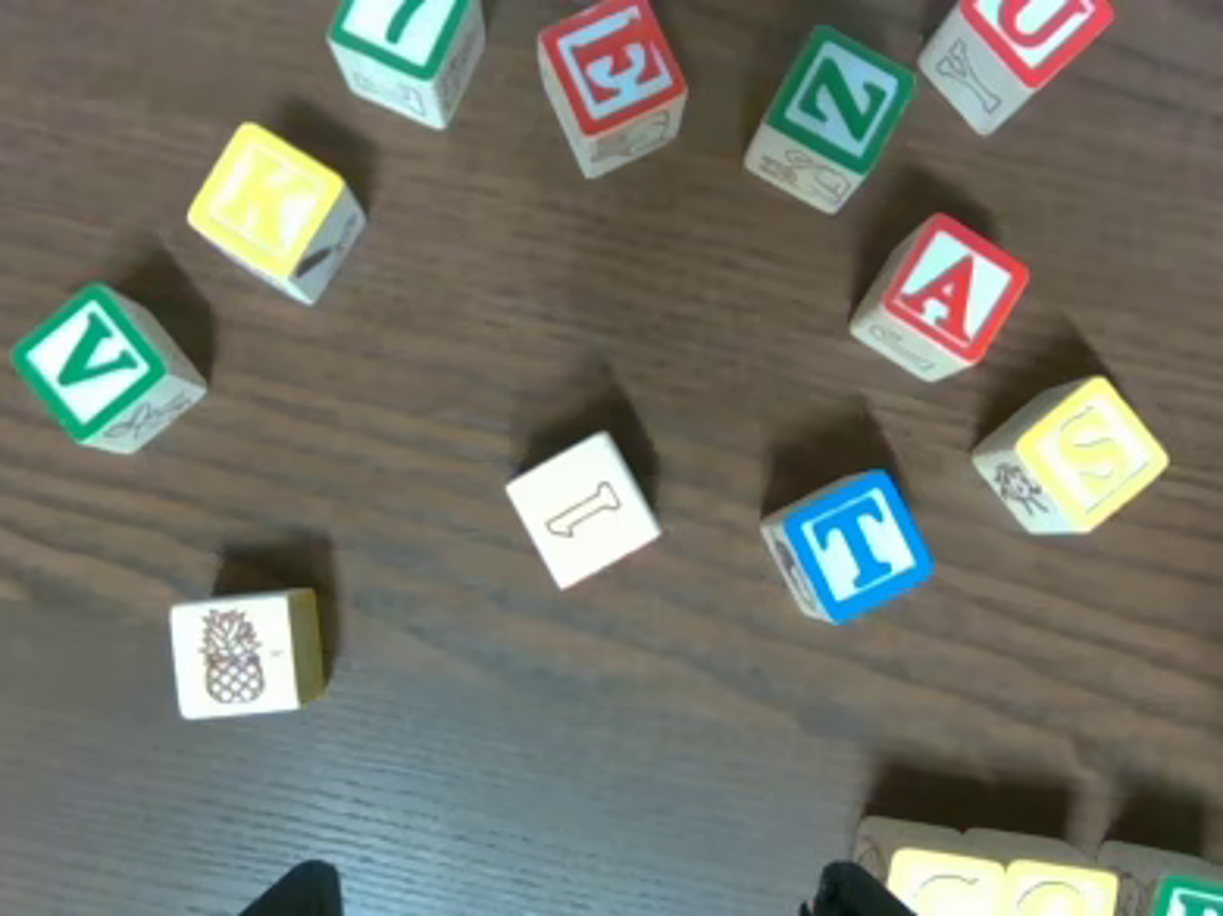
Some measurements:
For my lab report, what is the width of the red-lettered cube at (x=939, y=301), in mm? No need to be exact.

32 millimeters

How wide is the yellow-faced cube at (x=279, y=214), for grasping purposes, in mm? No need to be exact.

39 millimeters

Where along the depth axis is the red-lettered cube at (x=939, y=301), counting from the camera, in mm? No need to be exact.

257 millimeters

